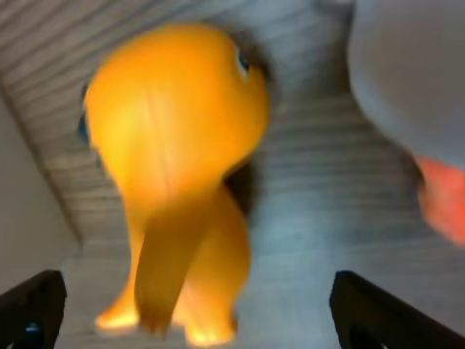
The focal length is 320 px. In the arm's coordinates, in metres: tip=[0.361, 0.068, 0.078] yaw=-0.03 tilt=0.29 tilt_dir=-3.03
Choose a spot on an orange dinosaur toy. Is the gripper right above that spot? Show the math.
Orange dinosaur toy: pixel (174, 100)
Going straight down, the gripper lands at: (219, 219)
Gap right in the image ≈ -0.015 m
Gap up in the image ≈ 0.049 m
Image right, in the arm's axes = (cos(yaw), sin(yaw)) = (cos(-0.03), sin(-0.03)) = (1.000, -0.030)
Image up, in the arm's axes = (-sin(yaw), cos(yaw)) = (0.030, 1.000)
Move = gap right · image right + gap up · image up = -0.015 · (1.000, -0.030) + 0.049 · (0.030, 1.000) = (-0.014, 0.049) m
New position = tip + move = (0.361, 0.068) + (-0.014, 0.049) = (0.347, 0.117) m
Distance to move = √((-0.014)² + 0.049²) = 0.051 m
Lined up (within 0.02 m)? 0.051 ≥ 0.02, so no
